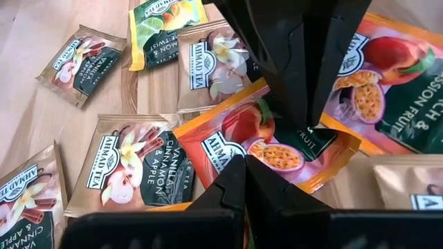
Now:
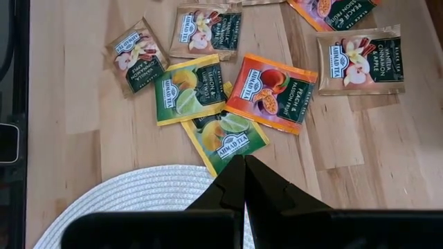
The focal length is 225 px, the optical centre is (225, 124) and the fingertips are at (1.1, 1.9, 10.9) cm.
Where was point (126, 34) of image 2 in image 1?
[23, 167]
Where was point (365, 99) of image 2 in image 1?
out of view
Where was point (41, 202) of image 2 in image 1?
out of view
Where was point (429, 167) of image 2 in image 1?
out of view
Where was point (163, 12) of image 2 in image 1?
[84, 126]
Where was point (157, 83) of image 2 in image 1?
out of view
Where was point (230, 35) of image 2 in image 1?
[177, 176]
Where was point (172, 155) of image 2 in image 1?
out of view
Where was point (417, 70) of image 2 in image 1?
out of view
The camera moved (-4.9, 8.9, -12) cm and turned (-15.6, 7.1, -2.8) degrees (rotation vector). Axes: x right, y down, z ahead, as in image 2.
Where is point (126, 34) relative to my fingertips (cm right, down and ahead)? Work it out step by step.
Same point in image 1: (23, 167)
Lens distortion: small
Without the rotation = (23, 167) rotated by (15.6, -7.1, 2.8) degrees = (-32, 95)
Disparity in x = -32 − 126 = -158 px
Pixels from centre = -32 − 225 = -257 px
Depth = (focal length × move right − pixels from centre × move ahead) ÷ disparity = (225 × (-4.9) − (-257) × (-12)) ÷ (-158) = (-1102.5 − 3084) ÷ (-158) = -4186.5 ÷ (-158) = 26.5 cm
Right of the camera ≈ -11.9 cm
Down from the camera ≈ -10.8 cm
Offset = (right, down, depth) − fingertips = (-11.9, -10.8, 26.5) − (1.1, 1.9, 10.9) = (-13.0, -12.7, 15.6) cm
Between the fingers? no
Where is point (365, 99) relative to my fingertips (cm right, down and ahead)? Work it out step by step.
Same point in image 1: out of view, so can't triangulate
Depth by eye ≈ 21.2 cm
Right of the camera = (x − centre x) × depth ÷ focal length = (365 − 225) × 21.2 ÷ 225 = 13.2 cm
Down from the camera = (y − centre y) × depth ÷ focal length = (99 − 124) × 21.2 ÷ 225 = -2.4 cm
Offset = (right, down, depth) − fingertips = (13.2, -2.4, 21.2) − (1.1, 1.9, 10.9) = (12.1, -4.3, 10.3) cm
Between the fingers? no
